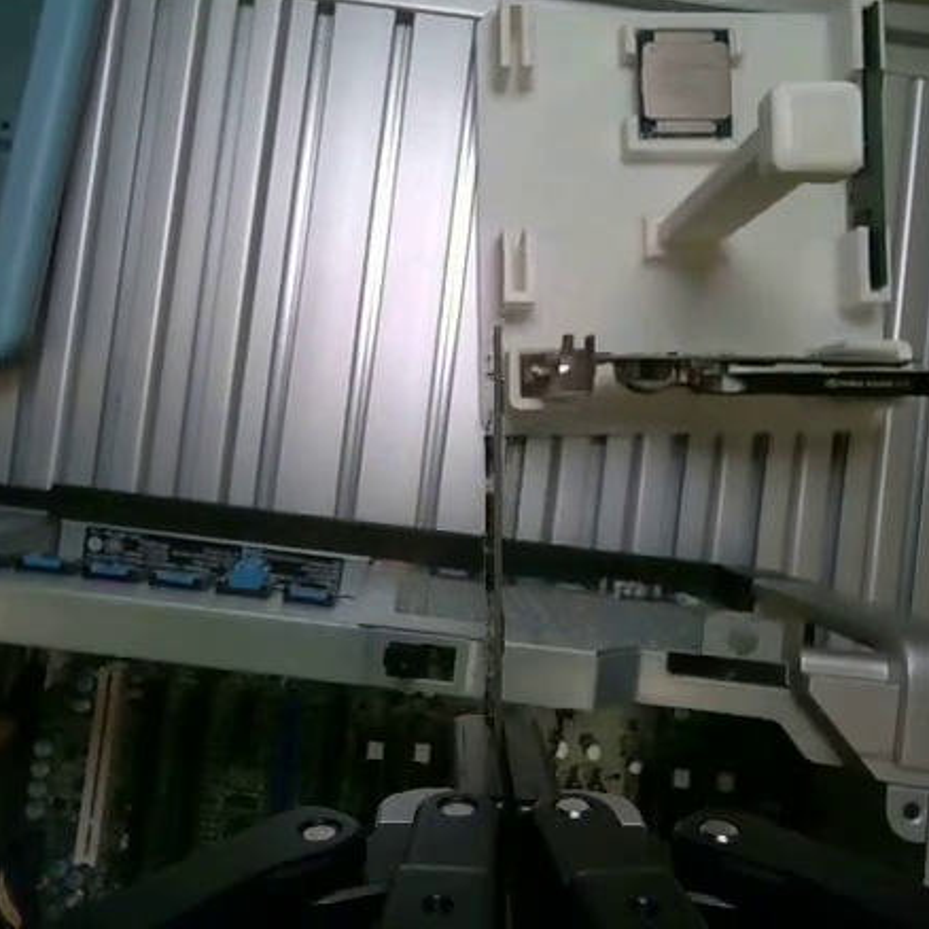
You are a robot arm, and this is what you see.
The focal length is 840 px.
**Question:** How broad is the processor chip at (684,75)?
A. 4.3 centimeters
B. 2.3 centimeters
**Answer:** A

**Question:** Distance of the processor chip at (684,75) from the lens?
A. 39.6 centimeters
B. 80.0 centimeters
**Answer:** A

